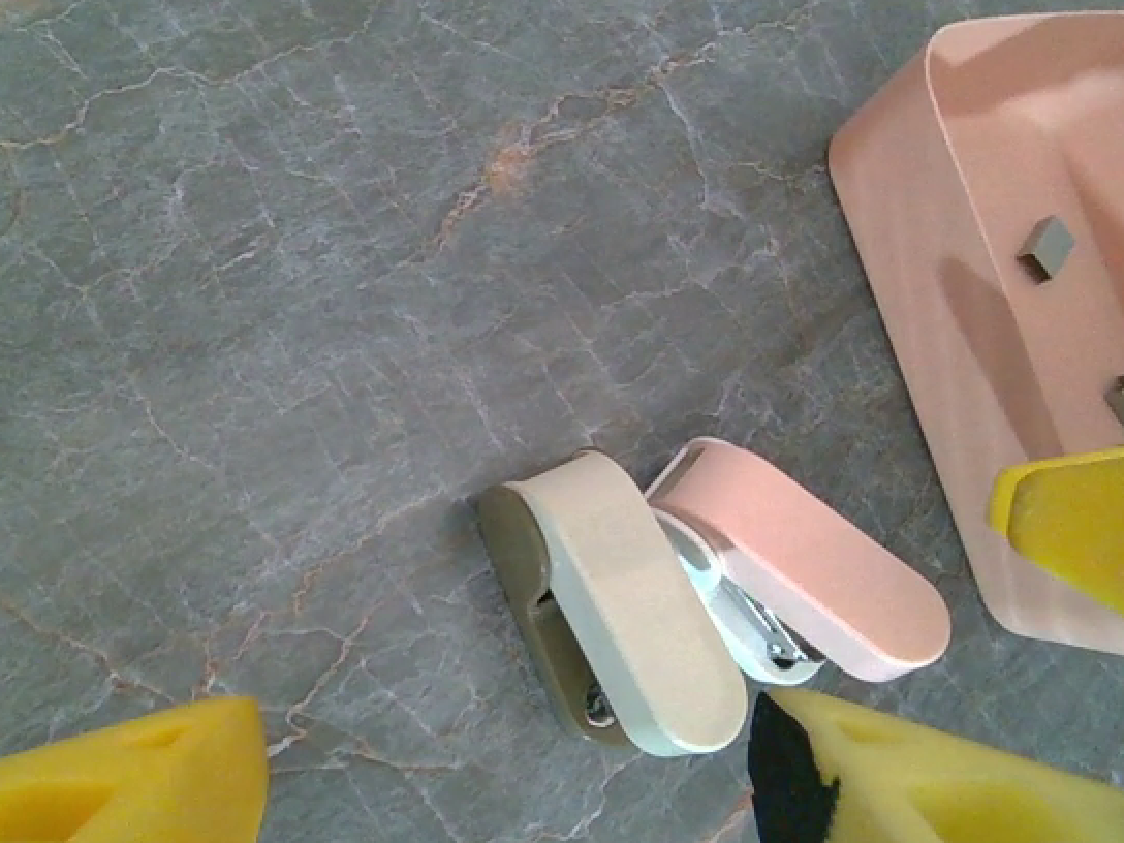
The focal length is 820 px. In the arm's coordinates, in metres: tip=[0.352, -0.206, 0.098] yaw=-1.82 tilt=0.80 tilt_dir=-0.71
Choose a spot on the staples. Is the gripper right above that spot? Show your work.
Staples: pixel (1046, 248)
Where the gripper would land: (343, 691)
Gap right in the image ≈ 0.231 m
Gap up in the image ≈ 0.137 m
Image right, in the arm's axes = (cos(yaw), sin(yaw)) = (cos(-1.82), sin(-1.82)) = (-0.247, -0.969)
Image up, in the arm's axes = (-sin(yaw), cos(yaw)) = (0.969, -0.247)
Move = gap right × image right + gap up × image up = 0.231 × (-0.247, -0.969) + 0.137 × (0.969, -0.247) = (0.076, -0.258) m
Target = tip + move = (0.352, -0.206) + (0.076, -0.258) = (0.428, -0.464) m
Distance to move = √(0.076² + (-0.258)²) = 0.269 m
Lined up (within 0.02 m)? 0.269 ≥ 0.02, so no
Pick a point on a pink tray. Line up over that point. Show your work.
Pink tray: pixel (941, 184)
Where the gripper would land: (343, 691)
Gap right in the image ≈ 0.143 m
Gap up in the image ≈ 0.126 m
Image right, in the arm's axes = (cos(yaw), sin(yaw)) = (cos(-1.82), sin(-1.82)) = (-0.247, -0.969)
Image up, in the arm's axes = (-sin(yaw), cos(yaw)) = (0.969, -0.247)
Move = gap right × image right + gap up × image up = 0.143 × (-0.247, -0.969) + 0.126 × (0.969, -0.247) = (0.087, -0.170) m
Target = tip + move = (0.352, -0.206) + (0.087, -0.170) = (0.439, -0.376) m
Distance to move = √(0.087² + (-0.170)²) = 0.191 m
Already lined up (within 0.02 m)? 0.191 ≥ 0.02, so no
